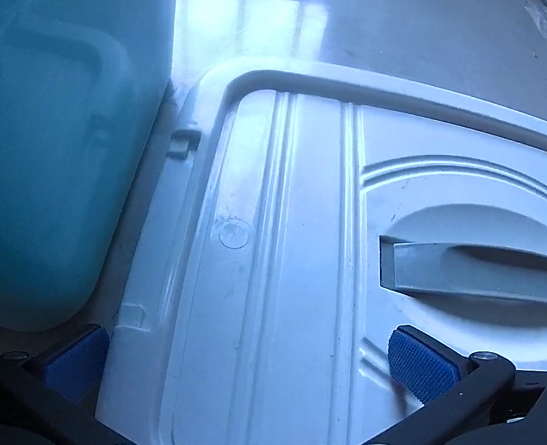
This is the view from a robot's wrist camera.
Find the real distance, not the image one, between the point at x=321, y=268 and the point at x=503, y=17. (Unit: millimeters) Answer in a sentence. The vector from the point at x=321, y=268 to the point at x=503, y=17 has a length of 357 mm.
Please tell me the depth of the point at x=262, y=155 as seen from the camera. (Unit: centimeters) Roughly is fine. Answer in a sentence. The range from the camera to the point at x=262, y=155 is 19 cm.
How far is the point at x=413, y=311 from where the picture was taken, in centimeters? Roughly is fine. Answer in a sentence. From where the picture was taken, the point at x=413, y=311 is about 15 cm away.
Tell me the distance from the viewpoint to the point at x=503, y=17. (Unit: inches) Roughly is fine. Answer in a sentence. The camera sees the point at x=503, y=17 at a depth of 14 in.
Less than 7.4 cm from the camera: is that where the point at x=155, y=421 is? no
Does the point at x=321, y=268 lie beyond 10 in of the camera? no
